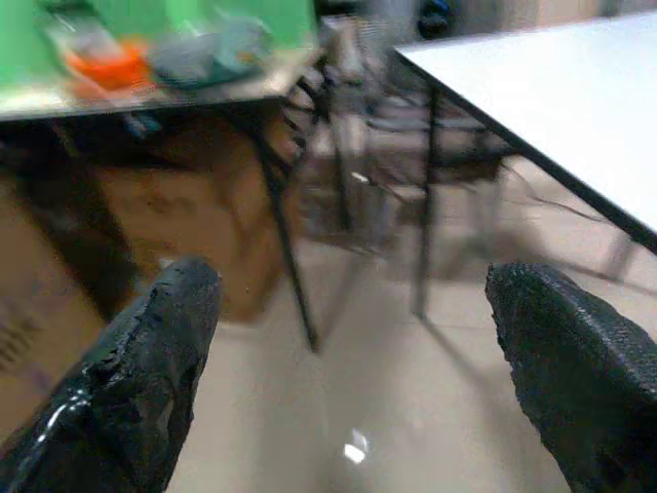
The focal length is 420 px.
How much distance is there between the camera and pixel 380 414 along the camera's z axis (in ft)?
2.872

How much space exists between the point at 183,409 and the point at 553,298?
72 millimetres

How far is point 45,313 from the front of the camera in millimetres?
1007

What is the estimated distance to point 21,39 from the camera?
0.905 metres

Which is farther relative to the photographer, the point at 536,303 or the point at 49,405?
the point at 536,303

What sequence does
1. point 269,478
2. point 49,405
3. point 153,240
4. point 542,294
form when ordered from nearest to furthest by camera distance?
1. point 49,405
2. point 542,294
3. point 269,478
4. point 153,240

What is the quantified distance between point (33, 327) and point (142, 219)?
1.141ft

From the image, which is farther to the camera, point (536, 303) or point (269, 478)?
point (269, 478)

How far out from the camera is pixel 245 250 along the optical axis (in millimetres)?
1061

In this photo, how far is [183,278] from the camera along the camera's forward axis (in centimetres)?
8.3

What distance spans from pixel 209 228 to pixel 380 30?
68.7 centimetres

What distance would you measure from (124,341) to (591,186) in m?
0.371

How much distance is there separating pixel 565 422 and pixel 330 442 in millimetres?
864

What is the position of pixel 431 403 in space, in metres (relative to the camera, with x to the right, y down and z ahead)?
(0.223, 0.338, 0.880)

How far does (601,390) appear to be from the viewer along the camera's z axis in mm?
65

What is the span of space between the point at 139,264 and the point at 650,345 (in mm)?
1195

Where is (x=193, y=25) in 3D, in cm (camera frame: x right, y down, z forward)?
(-29.1, -47.9, 92.0)

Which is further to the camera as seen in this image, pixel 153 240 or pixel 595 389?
pixel 153 240

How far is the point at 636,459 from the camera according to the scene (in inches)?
2.44

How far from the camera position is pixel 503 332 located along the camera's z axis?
9.6 centimetres

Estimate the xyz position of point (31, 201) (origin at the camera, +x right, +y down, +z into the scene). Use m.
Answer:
(-0.691, -0.096, 0.985)

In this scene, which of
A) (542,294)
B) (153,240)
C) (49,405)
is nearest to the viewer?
(49,405)

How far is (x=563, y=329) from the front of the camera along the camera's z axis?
74mm
